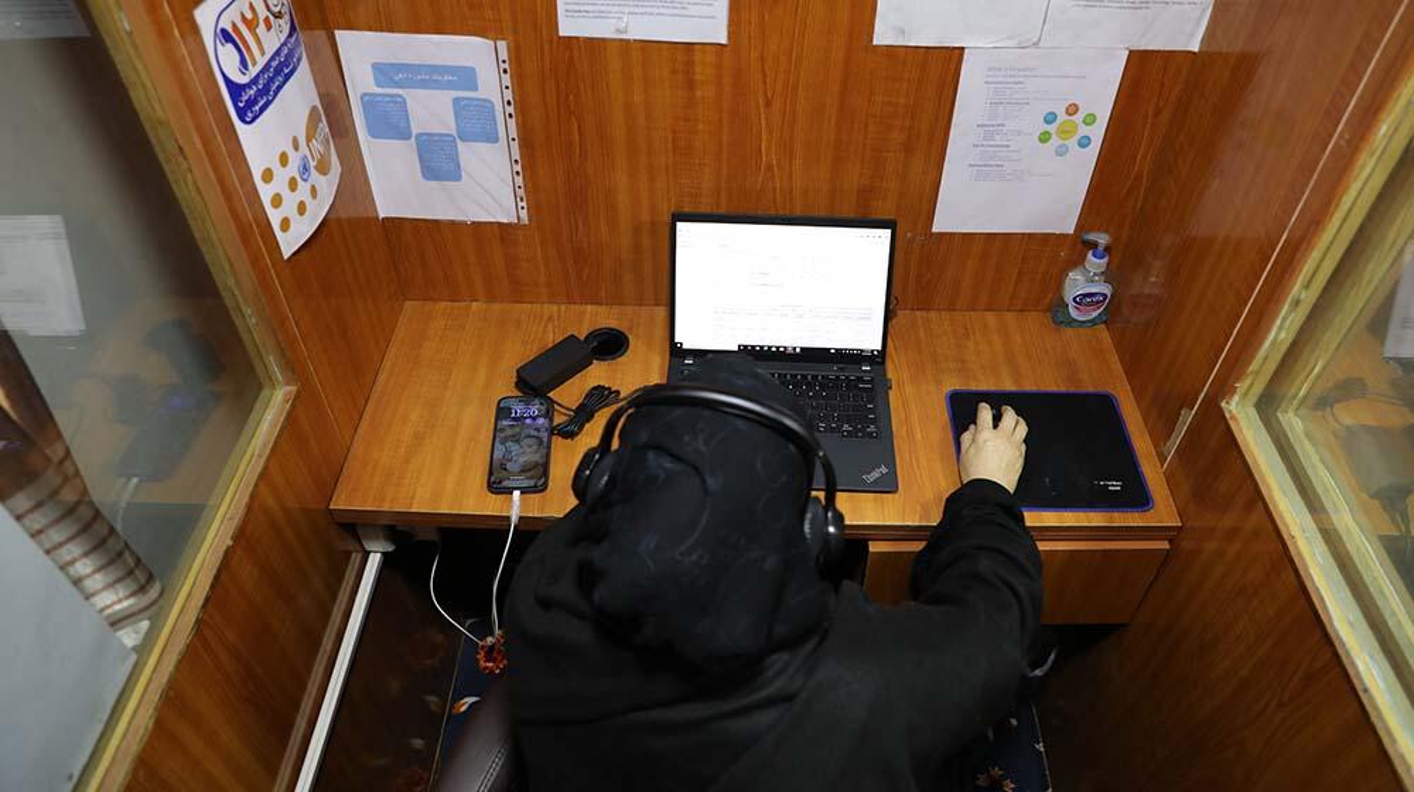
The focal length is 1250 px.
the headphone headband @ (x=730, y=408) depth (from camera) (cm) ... 104
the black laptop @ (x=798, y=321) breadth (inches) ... 14
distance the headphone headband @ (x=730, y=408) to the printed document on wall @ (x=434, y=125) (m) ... 0.74
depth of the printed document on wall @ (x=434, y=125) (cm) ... 158
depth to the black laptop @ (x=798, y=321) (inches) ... 65
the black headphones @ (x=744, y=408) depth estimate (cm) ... 104
